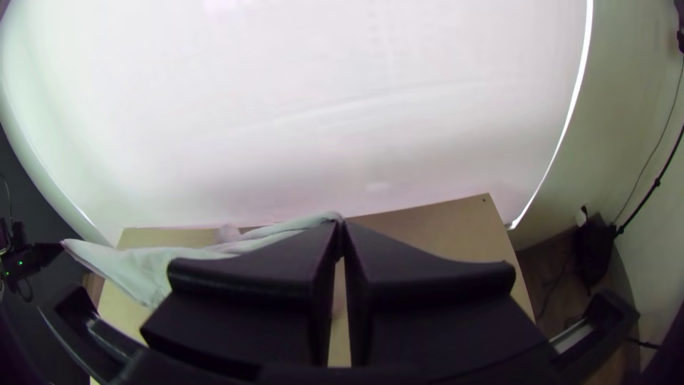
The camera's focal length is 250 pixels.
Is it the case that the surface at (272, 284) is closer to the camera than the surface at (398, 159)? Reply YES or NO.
YES

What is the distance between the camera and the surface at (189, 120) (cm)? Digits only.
39.1

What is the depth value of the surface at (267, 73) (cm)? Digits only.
34.6

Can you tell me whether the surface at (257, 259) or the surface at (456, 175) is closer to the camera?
surface at (257, 259)

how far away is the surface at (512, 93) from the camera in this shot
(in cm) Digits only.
36.9

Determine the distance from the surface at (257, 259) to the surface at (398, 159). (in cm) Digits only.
43.8

